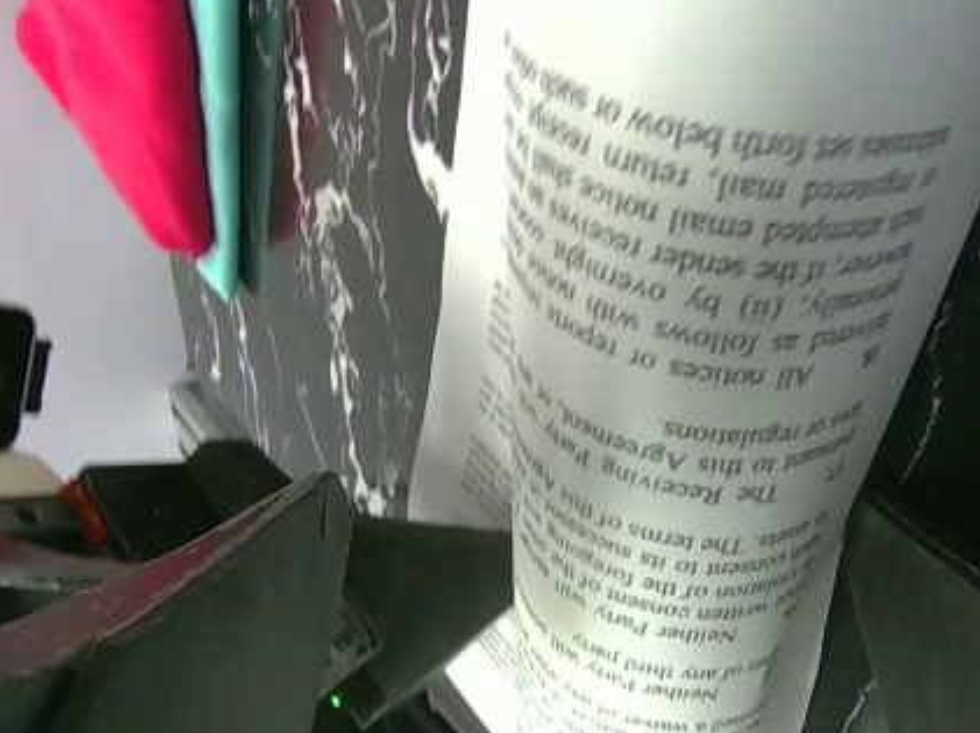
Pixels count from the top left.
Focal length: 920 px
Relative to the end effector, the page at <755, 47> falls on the right.
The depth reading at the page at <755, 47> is 90 millimeters.
